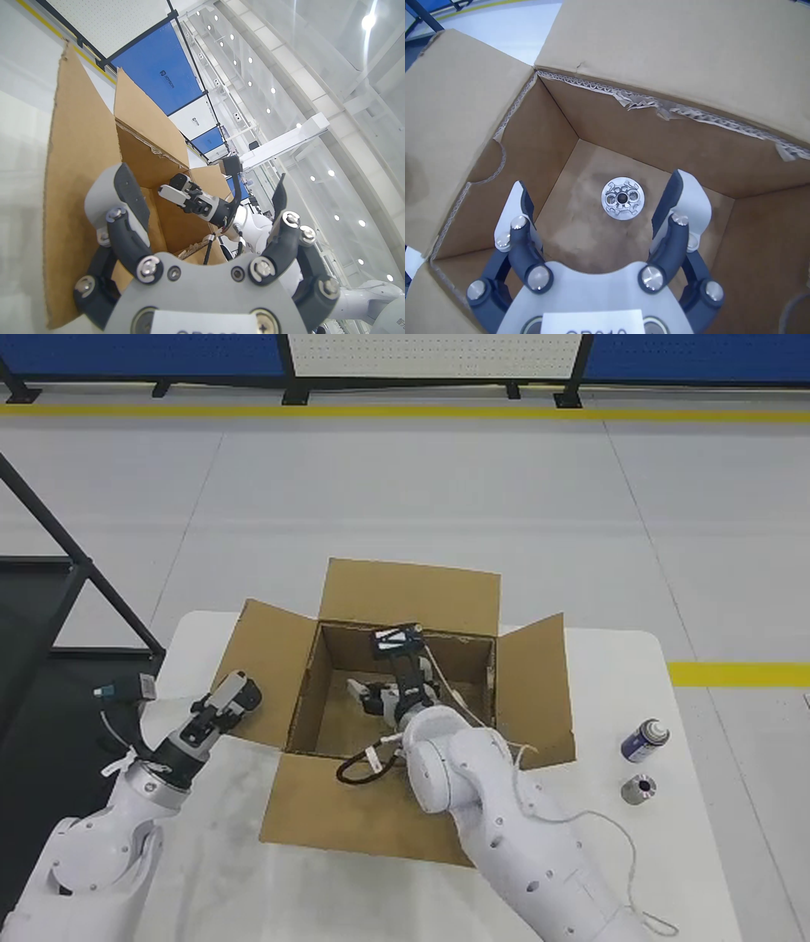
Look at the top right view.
extra camera distance the spot at [544, 167] compared to the box at [658, 146] - 51 mm
depth at the spot at [693, 68] - 118 mm
front-most of the spot at [740, 218], the spot at [642, 72] - the spot at [642, 72]
